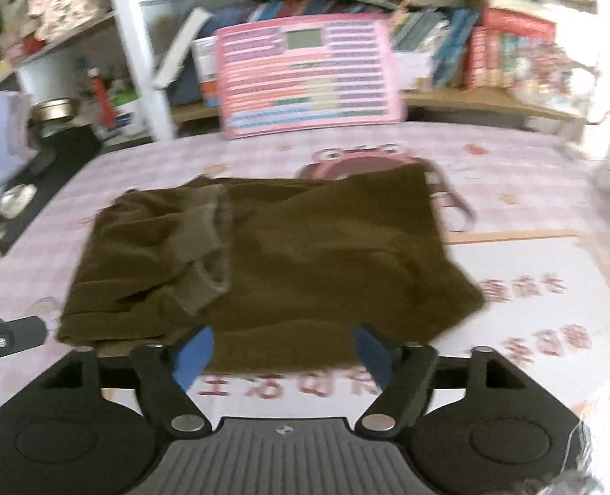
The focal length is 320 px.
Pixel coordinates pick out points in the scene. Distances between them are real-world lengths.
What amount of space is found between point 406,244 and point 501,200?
0.577ft

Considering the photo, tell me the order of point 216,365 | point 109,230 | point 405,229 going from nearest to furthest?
point 216,365, point 109,230, point 405,229

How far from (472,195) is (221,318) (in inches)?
12.51

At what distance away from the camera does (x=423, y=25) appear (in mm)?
485

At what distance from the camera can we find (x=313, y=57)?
490 mm

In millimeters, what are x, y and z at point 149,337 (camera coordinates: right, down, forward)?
(-121, 71, 226)

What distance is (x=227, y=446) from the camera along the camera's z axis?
48 millimetres

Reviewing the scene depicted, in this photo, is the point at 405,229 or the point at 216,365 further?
the point at 405,229

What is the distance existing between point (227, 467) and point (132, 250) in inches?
9.35

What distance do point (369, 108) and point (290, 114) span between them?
0.136 meters

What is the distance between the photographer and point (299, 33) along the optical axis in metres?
0.477

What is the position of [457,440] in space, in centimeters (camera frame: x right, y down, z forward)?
(3.0, 3.6, 4.8)

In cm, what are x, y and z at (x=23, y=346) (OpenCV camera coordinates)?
(-15.5, 5.5, 12.2)

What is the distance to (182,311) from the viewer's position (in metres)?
0.233

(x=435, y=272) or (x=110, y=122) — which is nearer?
(x=435, y=272)

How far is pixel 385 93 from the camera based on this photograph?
1.668ft

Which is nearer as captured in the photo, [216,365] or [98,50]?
[216,365]

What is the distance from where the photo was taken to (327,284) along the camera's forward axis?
0.831 ft

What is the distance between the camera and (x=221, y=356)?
22.0cm

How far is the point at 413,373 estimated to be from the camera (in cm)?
7.7

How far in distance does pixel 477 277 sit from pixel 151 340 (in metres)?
0.284

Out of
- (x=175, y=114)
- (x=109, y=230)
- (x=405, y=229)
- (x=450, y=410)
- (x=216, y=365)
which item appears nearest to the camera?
(x=450, y=410)

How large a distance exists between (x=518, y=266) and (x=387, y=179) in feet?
0.525
